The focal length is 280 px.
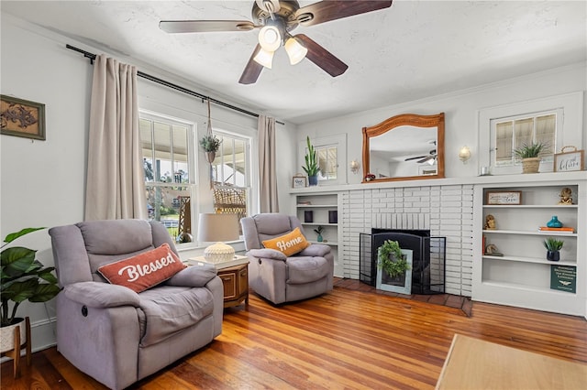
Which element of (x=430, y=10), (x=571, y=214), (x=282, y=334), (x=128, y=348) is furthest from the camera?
(x=571, y=214)

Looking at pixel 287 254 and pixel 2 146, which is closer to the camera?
pixel 2 146

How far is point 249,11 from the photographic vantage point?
6.82 feet

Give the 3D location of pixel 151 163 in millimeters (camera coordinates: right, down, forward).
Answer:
(-1578, -352, 3131)

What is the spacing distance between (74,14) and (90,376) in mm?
2588

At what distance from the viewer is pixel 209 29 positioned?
172 cm

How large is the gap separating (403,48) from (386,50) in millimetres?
144

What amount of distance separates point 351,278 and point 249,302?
1708 mm

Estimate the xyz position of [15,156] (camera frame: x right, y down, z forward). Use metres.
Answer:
(-2.10, -0.29, 2.12)

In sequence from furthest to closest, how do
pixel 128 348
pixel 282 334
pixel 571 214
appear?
pixel 571 214, pixel 282 334, pixel 128 348

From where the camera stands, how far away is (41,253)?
2254 millimetres

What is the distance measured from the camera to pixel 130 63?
2.78 metres

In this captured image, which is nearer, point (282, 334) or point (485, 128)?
point (282, 334)

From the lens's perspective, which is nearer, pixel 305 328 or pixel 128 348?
pixel 128 348

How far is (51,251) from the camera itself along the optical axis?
2311mm

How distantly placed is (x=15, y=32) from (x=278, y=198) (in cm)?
335

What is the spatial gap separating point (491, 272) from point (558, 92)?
214 centimetres

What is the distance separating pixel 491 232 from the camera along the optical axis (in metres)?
3.40

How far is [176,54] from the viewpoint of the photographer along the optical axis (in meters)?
2.69

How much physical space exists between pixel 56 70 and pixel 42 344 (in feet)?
7.27

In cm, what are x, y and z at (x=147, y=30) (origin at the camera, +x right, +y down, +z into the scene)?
(-121, -136, 232)

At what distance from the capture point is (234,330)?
2541 mm

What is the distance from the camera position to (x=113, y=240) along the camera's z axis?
2275mm
